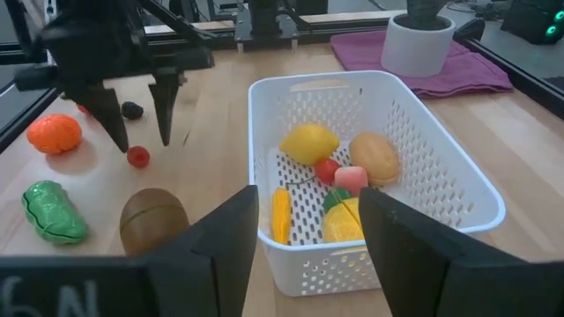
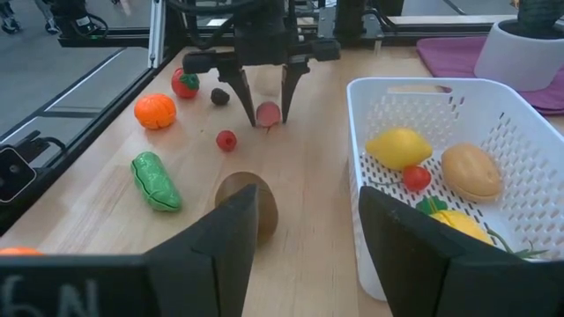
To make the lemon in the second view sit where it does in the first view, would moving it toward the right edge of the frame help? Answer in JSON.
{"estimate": "no"}
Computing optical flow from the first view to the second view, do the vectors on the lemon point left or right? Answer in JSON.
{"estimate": "right"}
